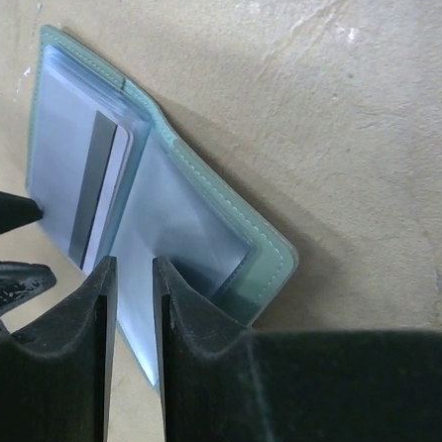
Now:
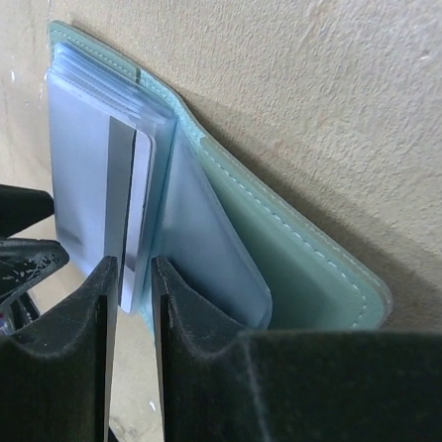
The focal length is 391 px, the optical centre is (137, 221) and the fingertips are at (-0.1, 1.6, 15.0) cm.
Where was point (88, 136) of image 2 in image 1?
[74, 126]
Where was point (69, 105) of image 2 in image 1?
[61, 98]
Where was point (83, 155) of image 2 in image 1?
[66, 143]
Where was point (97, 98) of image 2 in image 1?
[89, 95]
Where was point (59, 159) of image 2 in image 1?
[44, 148]
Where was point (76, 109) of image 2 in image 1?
[67, 102]
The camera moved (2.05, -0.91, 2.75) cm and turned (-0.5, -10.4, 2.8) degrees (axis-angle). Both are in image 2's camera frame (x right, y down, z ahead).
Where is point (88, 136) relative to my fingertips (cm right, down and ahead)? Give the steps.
In image 1: (74, 126)
Lens distortion: small
With the camera's turn undone = (74, 126) rotated by (0.5, 10.4, -2.8) degrees = (141, 125)
Parallax in x = 141 - 88 = 53 px
Pixels from centre = 141 - 137 = 4 px
Depth = (focal length · move right - pixels from centre · move ahead) / parallax = (391 · 2.05 - 4 · 2.75) / 53 = (801.55 - 11) / 53 = 790.55 / 53 = 14.9 cm
Right of the camera = (x - centre x) · depth / focal length = (88 - 137) · 14.9 / 391 = -1.9 cm
Down from the camera = (y - centre y) · depth / focal length = (136 - 221) · 14.9 / 391 = -3.2 cm
Offset = (right, down, depth) - fingertips = (-1.9, -3.2, 14.9) - (-0.1, 1.6, 15.0) = (-1.8, -4.8, -0.1) cm
Between the fingers? no
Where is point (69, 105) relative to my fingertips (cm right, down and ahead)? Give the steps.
In image 1: (61, 98)
Lens distortion: small
With the camera's turn undone = (61, 98) rotated by (0.5, 10.4, -2.8) degrees = (127, 99)
Parallax in x = 127 - 69 = 58 px
Pixels from centre = 127 - 137 = -10 px
Depth = (focal length · move right - pixels from centre · move ahead) / parallax = (391 · 2.05 - (-10) · 2.75) / 58 = (801.55 - (-27.5)) / 58 = 829.05 / 58 = 14.3 cm
Right of the camera = (x - centre x) · depth / focal length = (69 - 137) · 14.3 / 391 = -2.5 cm
Down from the camera = (y - centre y) · depth / focal length = (105 - 221) · 14.3 / 391 = -4.2 cm
Offset = (right, down, depth) - fingertips = (-2.5, -4.2, 14.3) - (-0.1, 1.6, 15.0) = (-2.4, -5.8, -0.7) cm
Between the fingers? no
